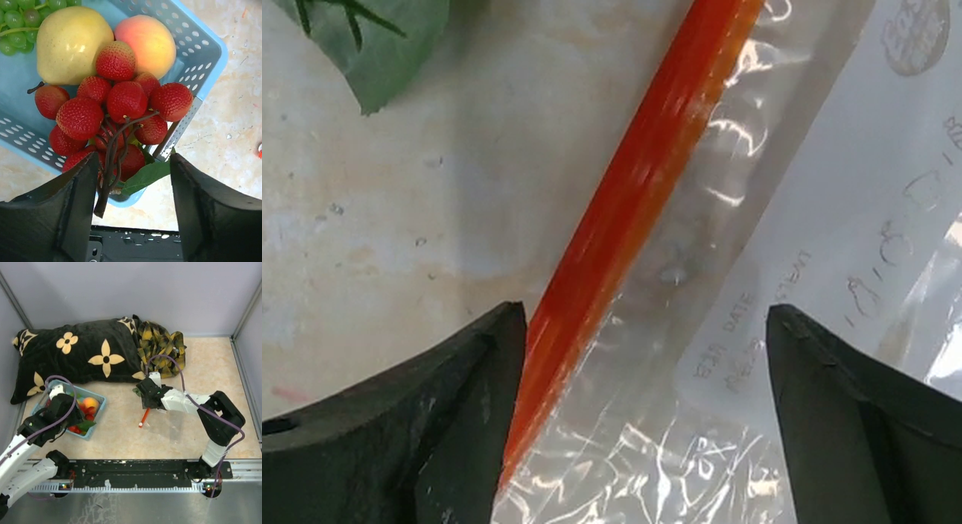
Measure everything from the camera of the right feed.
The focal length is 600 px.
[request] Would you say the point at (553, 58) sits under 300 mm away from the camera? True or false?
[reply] True
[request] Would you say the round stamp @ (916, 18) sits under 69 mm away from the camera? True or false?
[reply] False
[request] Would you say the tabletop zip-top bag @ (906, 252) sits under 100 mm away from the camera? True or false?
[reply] False
